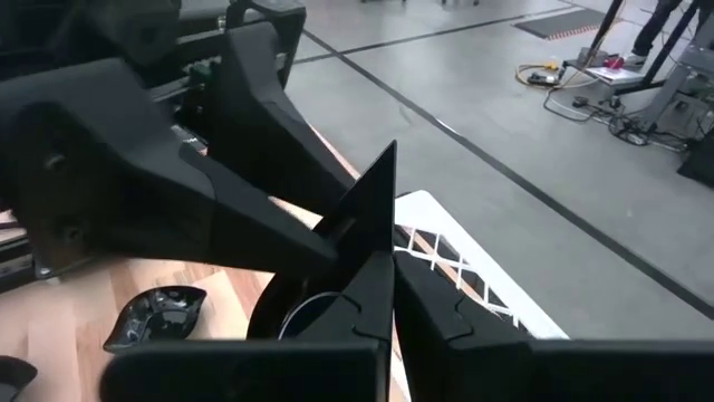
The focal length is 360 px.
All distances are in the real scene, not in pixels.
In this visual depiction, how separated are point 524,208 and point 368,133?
0.895 meters

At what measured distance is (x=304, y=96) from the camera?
226.8cm

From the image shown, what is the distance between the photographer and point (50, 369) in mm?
377

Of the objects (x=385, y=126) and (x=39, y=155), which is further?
(x=385, y=126)

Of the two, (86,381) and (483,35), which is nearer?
(86,381)

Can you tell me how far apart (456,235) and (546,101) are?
242.0 centimetres

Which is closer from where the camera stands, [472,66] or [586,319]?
[586,319]

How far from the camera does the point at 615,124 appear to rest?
2145mm

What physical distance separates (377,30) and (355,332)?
11.053 ft

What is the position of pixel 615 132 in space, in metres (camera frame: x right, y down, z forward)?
(1.498, -0.423, 2.119)

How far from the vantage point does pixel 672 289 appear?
55.66 inches

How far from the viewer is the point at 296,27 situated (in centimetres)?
17.1

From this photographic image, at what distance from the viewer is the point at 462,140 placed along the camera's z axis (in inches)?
79.82

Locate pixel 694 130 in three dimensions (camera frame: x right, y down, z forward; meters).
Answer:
(1.862, -0.414, 2.013)

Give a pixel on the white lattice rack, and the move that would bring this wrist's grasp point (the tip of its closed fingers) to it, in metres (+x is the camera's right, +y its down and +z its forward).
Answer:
[469,268], offset (0.090, 0.040, 0.224)

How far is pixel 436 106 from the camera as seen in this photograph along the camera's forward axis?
7.403 ft

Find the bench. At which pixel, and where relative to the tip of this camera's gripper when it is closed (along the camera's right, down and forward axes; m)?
(67, 324), offset (-0.342, 0.117, 0.303)

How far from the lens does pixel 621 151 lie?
2.027 meters

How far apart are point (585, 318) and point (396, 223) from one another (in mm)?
1301
